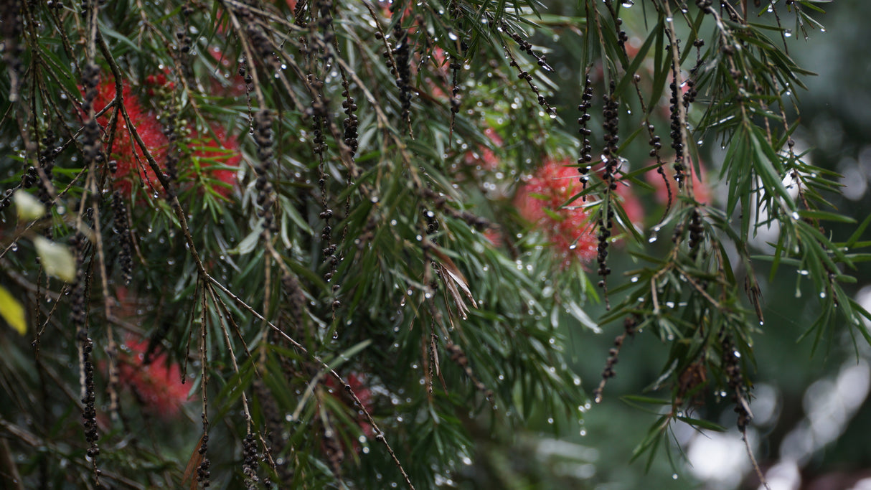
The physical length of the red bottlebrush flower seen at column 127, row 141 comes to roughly 90 mm.
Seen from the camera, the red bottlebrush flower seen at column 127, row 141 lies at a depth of 615 mm.
